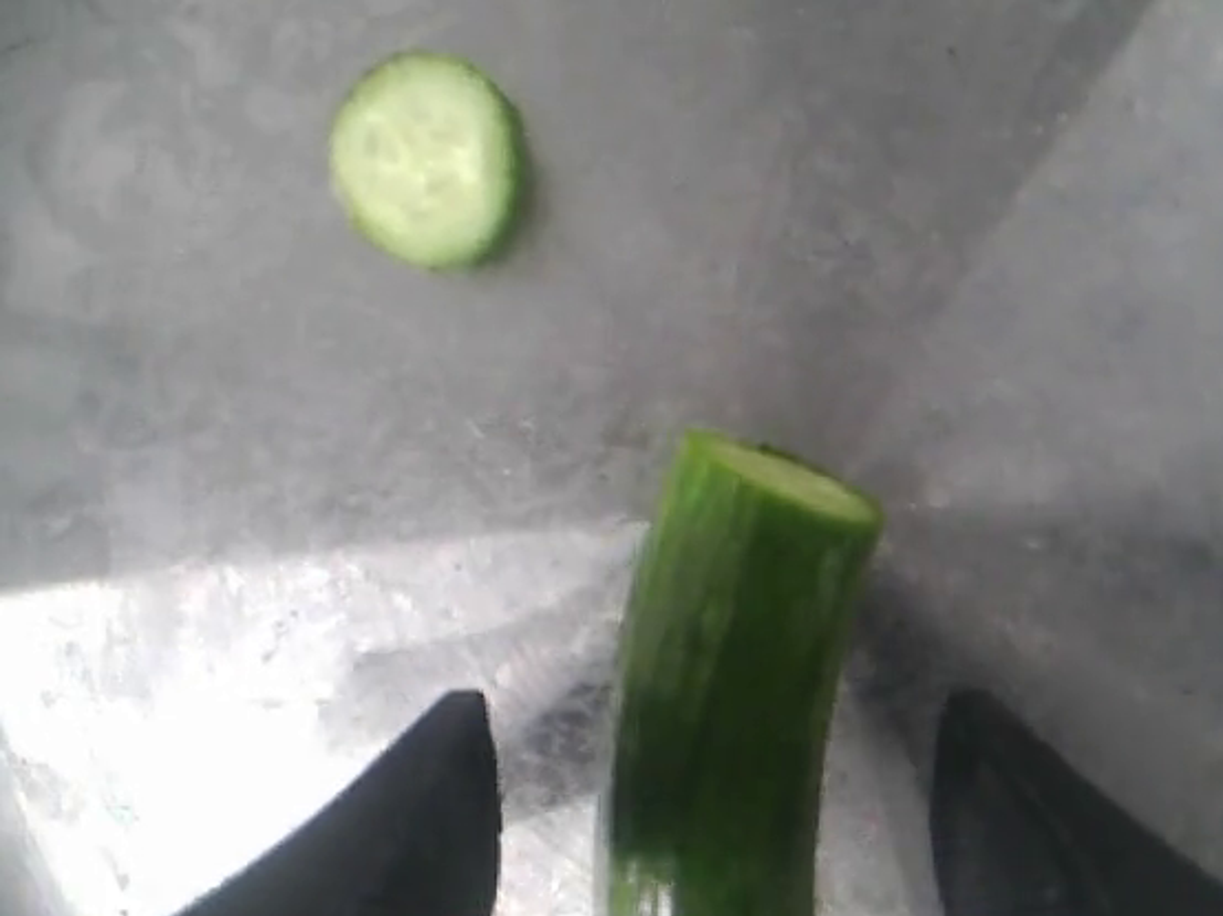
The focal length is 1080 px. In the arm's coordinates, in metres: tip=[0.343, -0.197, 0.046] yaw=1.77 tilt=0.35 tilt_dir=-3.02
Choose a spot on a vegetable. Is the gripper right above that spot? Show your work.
Vegetable: pixel (738, 619)
Spot straight below the gripper: (718, 771)
Gap right in the picture ~ 0.002 m
Gap up in the picture ~ 0.018 m
Picture right, in the arm's axes = (cos(yaw), sin(yaw)) = (cos(1.77), sin(1.77)) = (-0.198, 0.980)
Picture up, in the arm's axes = (-sin(yaw), cos(yaw)) = (-0.980, -0.198)
Move = gap right * picture right + gap up * picture up = 0.002 * (-0.198, 0.980) + 0.018 * (-0.980, -0.198) = (-0.018, -0.002) m
Goal = tip + move = (0.343, -0.197) + (-0.018, -0.002) = (0.325, -0.199) m
Length of the move = sqrt((-0.018)**2 + (-0.002)**2) = 0.018 m
Lined up (within 0.02 m)? 0.018 < 0.02, so yes
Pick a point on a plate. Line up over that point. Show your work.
Plate: pixel (1149, 332)
Spot straight below the gripper: (718, 771)
Gap right in the picture ~ 0.053 m
Gap up in the picture ~ 0.051 m
Picture right, in the arm's axes = (cos(yaw), sin(yaw)) = (cos(1.77), sin(1.77)) = (-0.198, 0.980)
Picture up, in the arm's axes = (-sin(yaw), cos(yaw)) = (-0.980, -0.198)
Move = gap right * picture right + gap up * picture up = 0.053 * (-0.198, 0.980) + 0.051 * (-0.980, -0.198) = (-0.060, 0.042) m
Goal = tip + move = (0.343, -0.197) + (-0.060, 0.042) = (0.283, -0.155) m
Length of the move = sqrt((-0.060)**2 + 0.042**2) = 0.073 m
Lined up before moving (within 0.02 m)? 0.073 >= 0.02, so no
